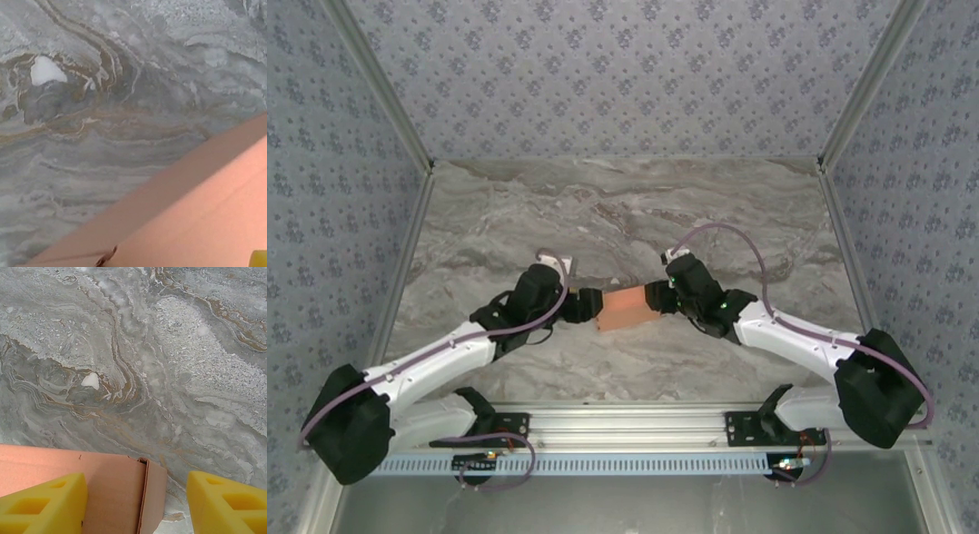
Prompt: Kindly provide the distance between point (181, 106) and the white fleck at (46, 70).
Response: 9.4 centimetres

Prompt: What is the depth value of the white fleck at (46, 70)?
Response: 23.1 centimetres

Prompt: Give me the depth of point (56, 78).
Response: 23.3 centimetres

Prompt: Give the depth of point (168, 143) relative to the camera.
Response: 25.9 centimetres

